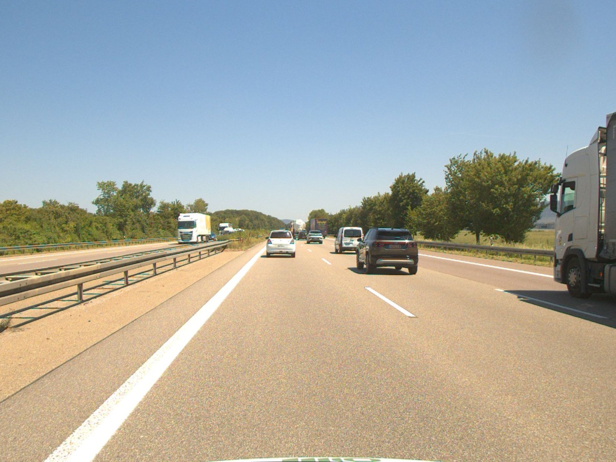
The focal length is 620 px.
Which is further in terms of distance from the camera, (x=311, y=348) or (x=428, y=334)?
(x=428, y=334)

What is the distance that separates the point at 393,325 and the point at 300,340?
7.10 ft

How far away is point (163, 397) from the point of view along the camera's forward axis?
5.75 m

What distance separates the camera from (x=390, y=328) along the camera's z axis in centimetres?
1006

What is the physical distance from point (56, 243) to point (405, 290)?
5936cm

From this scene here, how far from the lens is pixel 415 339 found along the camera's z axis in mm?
8956

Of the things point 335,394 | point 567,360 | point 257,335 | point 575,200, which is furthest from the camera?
point 575,200

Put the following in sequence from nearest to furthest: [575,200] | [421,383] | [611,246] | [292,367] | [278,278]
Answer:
[421,383], [292,367], [611,246], [575,200], [278,278]

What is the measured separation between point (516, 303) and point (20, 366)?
10407mm

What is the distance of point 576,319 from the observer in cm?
1136

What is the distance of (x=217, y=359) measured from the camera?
7.37 meters

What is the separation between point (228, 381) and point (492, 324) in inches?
227

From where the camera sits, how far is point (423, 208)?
7824 centimetres

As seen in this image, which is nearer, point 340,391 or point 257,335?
point 340,391

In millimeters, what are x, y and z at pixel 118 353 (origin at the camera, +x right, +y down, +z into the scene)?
(-2339, 1439, 7648)

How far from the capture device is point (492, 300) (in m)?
14.4

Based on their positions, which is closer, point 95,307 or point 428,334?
point 428,334

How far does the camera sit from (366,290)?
53.6 feet

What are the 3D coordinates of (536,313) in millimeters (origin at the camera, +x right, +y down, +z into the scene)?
(4452, 1527, 12173)

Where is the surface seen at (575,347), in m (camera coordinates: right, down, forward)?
(3.66, 1.51, 8.56)

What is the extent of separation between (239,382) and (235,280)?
12944 mm

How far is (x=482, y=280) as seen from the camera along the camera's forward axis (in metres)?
20.1

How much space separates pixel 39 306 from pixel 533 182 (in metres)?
46.4
